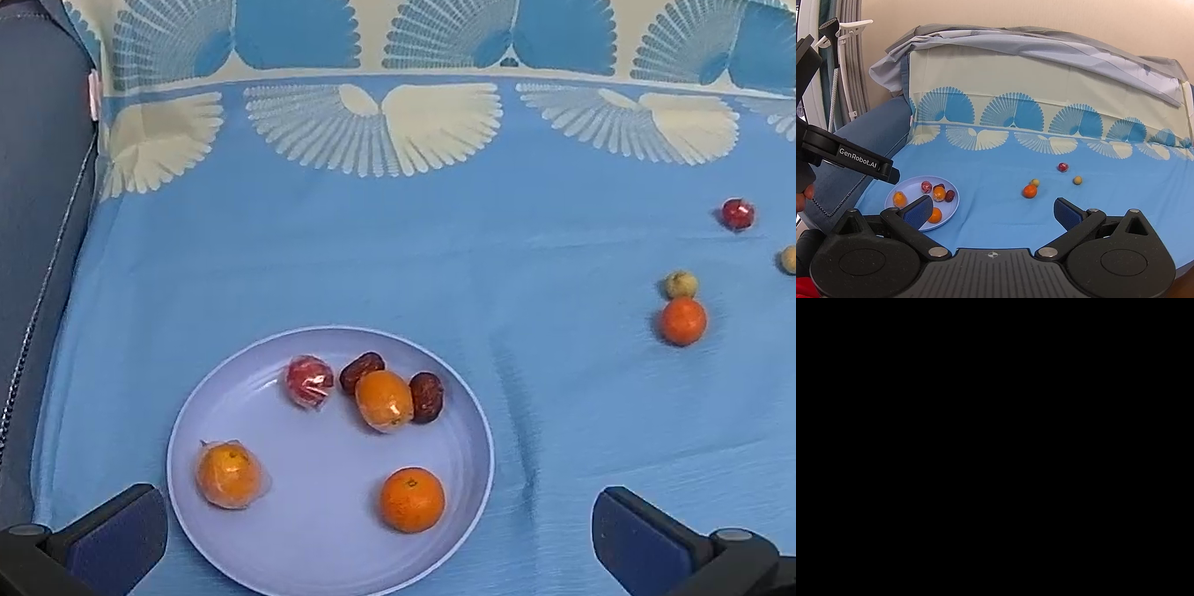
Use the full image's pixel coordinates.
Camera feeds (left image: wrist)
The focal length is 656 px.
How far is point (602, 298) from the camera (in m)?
0.514
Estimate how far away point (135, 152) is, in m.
0.647
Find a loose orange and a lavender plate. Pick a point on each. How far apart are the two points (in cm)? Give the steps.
Loose orange: pixel (684, 322), depth ≈ 46.9 cm
Lavender plate: pixel (228, 565), depth ≈ 35.0 cm
Difference across the image ≈ 35.0 cm
Depth difference = 46.9 − 35.0 = 11.9 cm
Total distance = √(difference across the image² + depth difference²) = √(35.0² + 11.9²) = 37.0 cm
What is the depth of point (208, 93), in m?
0.662
